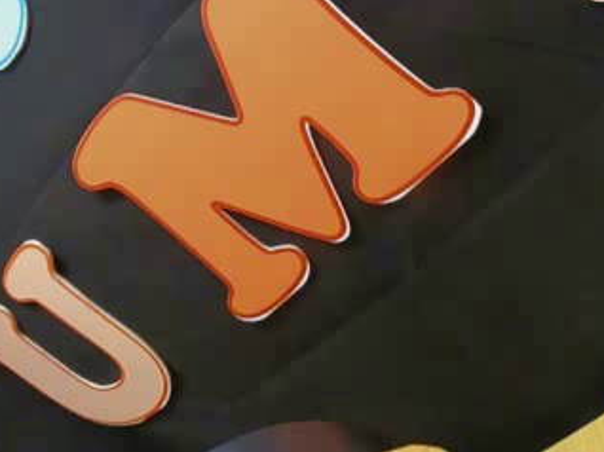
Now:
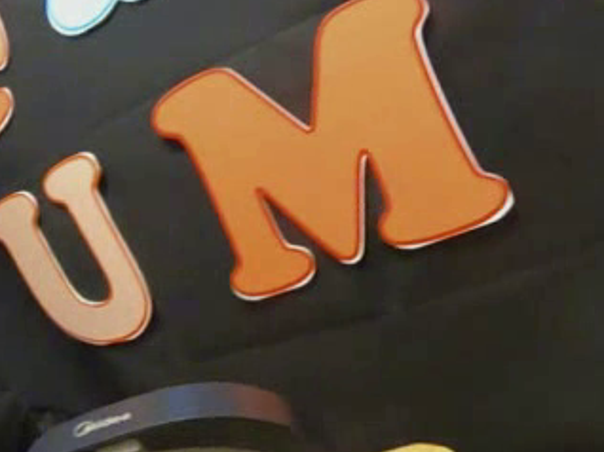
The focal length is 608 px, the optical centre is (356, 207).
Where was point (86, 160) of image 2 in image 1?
[32, 248]
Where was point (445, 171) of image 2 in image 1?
[397, 105]
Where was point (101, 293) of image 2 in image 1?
[112, 373]
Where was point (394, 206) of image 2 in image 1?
[360, 162]
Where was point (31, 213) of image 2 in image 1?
[8, 322]
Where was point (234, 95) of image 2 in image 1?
[146, 118]
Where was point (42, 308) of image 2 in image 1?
[66, 409]
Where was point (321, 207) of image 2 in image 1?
[286, 195]
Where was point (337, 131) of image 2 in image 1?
[266, 110]
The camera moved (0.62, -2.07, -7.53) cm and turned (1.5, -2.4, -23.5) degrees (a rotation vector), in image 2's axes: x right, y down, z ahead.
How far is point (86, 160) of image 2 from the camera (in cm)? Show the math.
In image 1: (32, 248)
Lens distortion: too large to triangulate
Depth ≈ 79.7 cm
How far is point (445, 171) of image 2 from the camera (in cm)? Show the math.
In image 1: (397, 105)
Lens distortion: too large to triangulate
Depth ≈ 66.0 cm
